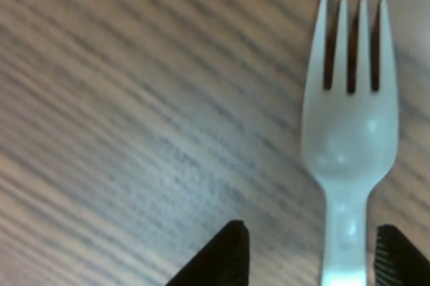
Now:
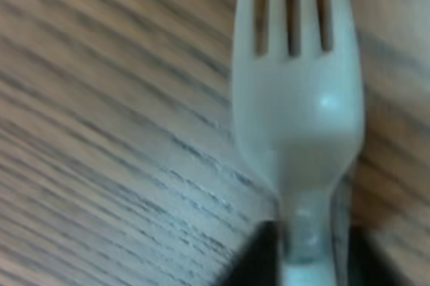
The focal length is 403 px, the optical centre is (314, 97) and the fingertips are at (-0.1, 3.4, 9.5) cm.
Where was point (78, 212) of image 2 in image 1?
[124, 159]
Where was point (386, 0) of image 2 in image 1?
[396, 9]
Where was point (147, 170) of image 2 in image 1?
[187, 128]
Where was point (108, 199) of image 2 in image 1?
[151, 150]
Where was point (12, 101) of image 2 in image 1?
[85, 62]
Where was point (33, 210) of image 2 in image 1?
[87, 154]
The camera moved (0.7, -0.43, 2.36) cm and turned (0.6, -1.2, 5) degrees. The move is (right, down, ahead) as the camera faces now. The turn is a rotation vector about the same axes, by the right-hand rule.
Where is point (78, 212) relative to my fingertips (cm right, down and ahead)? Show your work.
Match in image 1: (124, 159)
Lens distortion: small
Corrected for the turn = (124, 159) rotated by (-0.6, 1.2, -5) degrees = (140, 179)
Disparity in x = 140 − 78 = 62 px
Pixels from centre = 140 − 314 = -174 px
Depth = (focal length × move right − pixels from centre × move ahead) ÷ disparity = (403 × 0.7 − (-174) × 2.36) ÷ 62 = (282.1 − (-410.64)) ÷ 62 = 692.74 ÷ 62 = 11.2 cm
Right of the camera = (x − centre x) × depth ÷ focal length = (78 − 314) × 11.2 ÷ 403 = -6.6 cm
Down from the camera = (y − centre y) × depth ÷ focal length = (212 − 97) × 11.2 ÷ 403 = 3.2 cm
Offset = (right, down, depth) − fingertips = (-6.6, 3.2, 11.2) − (-0.1, 3.4, 9.5) = (-6.5, -0.2, 1.7) cm
Between the fingers? no
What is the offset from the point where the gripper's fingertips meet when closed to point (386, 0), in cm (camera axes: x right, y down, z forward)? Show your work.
Match in image 1: (396, 9)
Lens distortion: small
Corrected for the turn = (396, 9) rotated by (-0.6, 1.2, -5) degrees = (397, 6)
Disparity in x = 397 − 386 = 11 px
Pixels from centre = 397 − 314 = 83 px
Depth = (focal length × move right − pixels from centre × move ahead) ÷ disparity = (403 × 0.7 − 83 × 2.36) ÷ 11 = (282.1 − 195.88) ÷ 11 = 86.22 ÷ 11 = 7.8 cm
Right of the camera = (x − centre x) × depth ÷ focal length = (386 − 314) × 7.8 ÷ 403 = 1.4 cm
Down from the camera = (y − centre y) × depth ÷ focal length = (0 − 97) × 7.8 ÷ 403 = -1.9 cm
Offset = (right, down, depth) − fingertips = (1.4, -1.9, 7.8) − (-0.1, 3.4, 9.5) = (1.5, -5.3, -1.7) cm
Between the fingers? no
